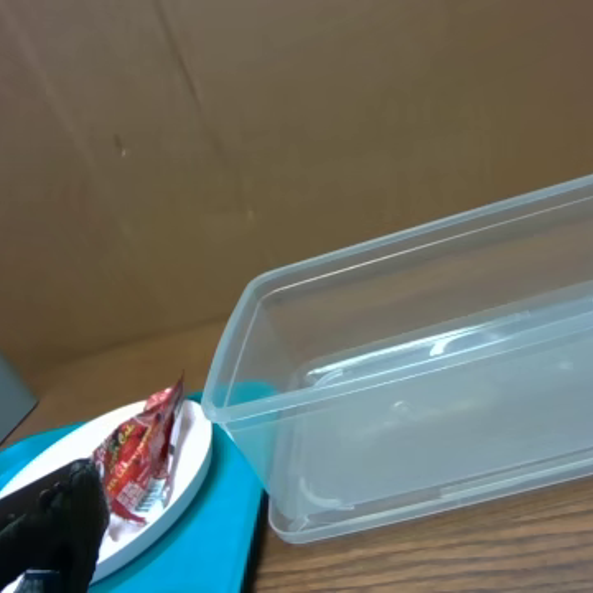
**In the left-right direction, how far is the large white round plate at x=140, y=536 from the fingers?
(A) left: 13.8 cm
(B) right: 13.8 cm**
A

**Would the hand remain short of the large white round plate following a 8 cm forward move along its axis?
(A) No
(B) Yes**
B

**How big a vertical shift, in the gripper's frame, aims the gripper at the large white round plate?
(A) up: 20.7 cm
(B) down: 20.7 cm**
B

